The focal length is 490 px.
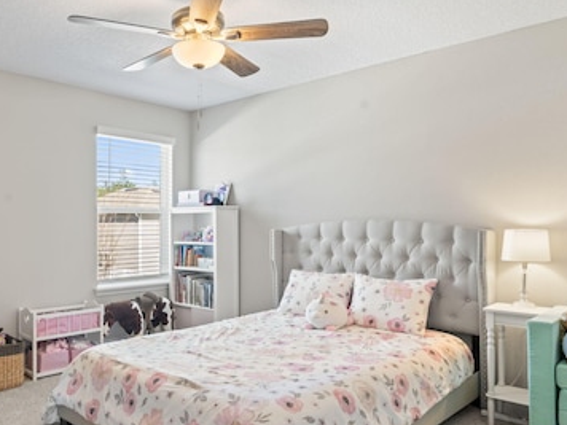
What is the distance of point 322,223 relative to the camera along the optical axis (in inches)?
168

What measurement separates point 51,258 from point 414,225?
9.84 ft

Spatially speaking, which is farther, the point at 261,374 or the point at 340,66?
the point at 340,66

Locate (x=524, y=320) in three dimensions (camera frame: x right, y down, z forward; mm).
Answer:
(1393, 643, 3154)

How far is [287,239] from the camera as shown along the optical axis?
14.7ft

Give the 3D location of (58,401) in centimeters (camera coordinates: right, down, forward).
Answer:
(-131, 111, 268)

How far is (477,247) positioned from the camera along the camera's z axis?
3492 millimetres

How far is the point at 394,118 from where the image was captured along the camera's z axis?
4003 millimetres

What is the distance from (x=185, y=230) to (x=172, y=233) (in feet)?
0.54

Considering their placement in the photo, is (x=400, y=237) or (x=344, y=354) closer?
(x=344, y=354)

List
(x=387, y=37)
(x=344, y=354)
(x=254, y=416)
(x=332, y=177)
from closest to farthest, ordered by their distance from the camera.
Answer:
(x=254, y=416), (x=344, y=354), (x=387, y=37), (x=332, y=177)

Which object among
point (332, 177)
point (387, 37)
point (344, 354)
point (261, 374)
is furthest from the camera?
point (332, 177)

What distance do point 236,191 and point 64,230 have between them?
172 centimetres

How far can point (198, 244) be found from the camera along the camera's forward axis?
15.9ft

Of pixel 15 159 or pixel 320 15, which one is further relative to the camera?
pixel 15 159

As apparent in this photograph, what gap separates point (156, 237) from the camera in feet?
16.8

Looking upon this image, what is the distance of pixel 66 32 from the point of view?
305 cm

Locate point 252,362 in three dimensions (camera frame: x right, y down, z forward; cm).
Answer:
(-18, 80, 263)

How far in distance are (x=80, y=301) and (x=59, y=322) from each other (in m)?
0.42

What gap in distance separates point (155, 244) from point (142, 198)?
20.7 inches

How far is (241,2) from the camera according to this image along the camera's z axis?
2.76 m

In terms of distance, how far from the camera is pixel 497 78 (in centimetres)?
356

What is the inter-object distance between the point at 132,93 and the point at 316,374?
10.6 ft
